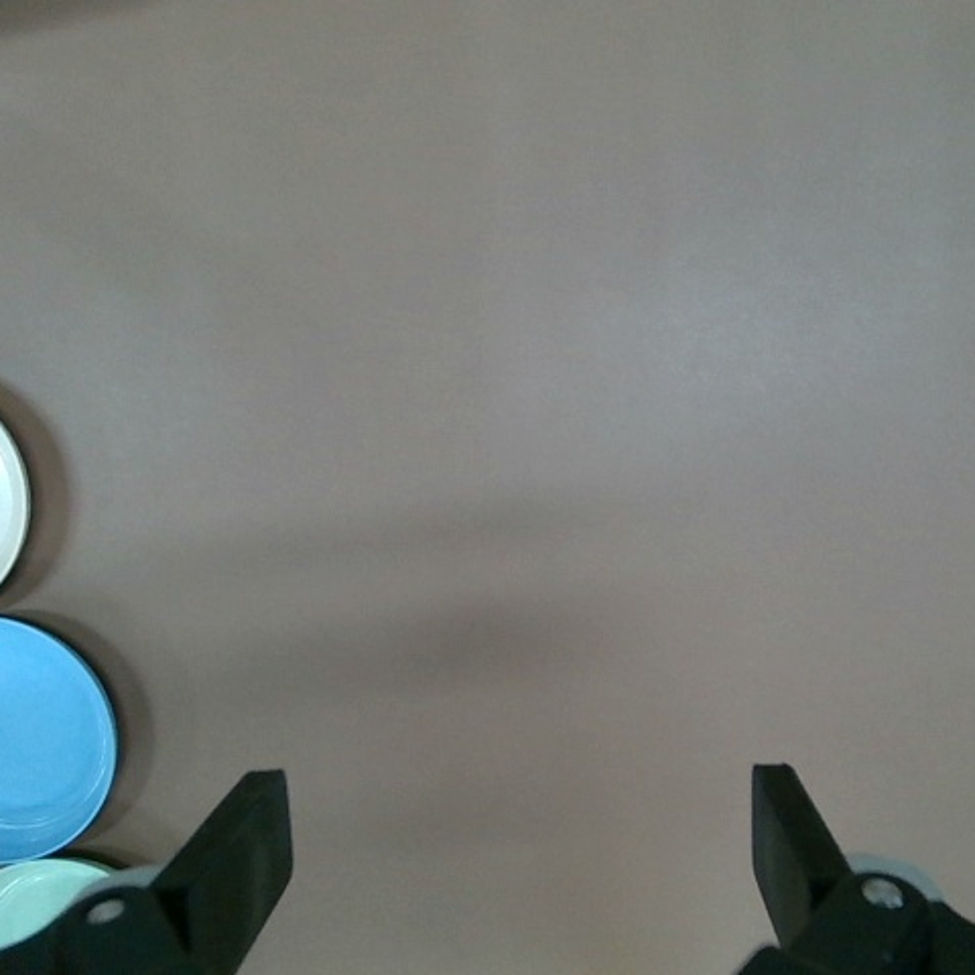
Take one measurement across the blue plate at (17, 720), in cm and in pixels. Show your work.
Real size: about 18.8 cm
Opposite edges: (19, 622), (19, 860)
Size in the image = 860 - 622 = 238 px
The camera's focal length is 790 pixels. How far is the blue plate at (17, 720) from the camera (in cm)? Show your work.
Distance from the camera = focal length * real size / size in the image = 790 * 18.8 / 238 = 62.4 cm
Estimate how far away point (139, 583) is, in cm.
61.4
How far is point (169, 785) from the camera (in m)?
0.632
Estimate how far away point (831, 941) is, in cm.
9.4
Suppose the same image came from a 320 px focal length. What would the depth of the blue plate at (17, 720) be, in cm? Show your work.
Distance from the camera = focal length * real size / size in the image = 320 * 18.8 / 238 = 25.3 cm
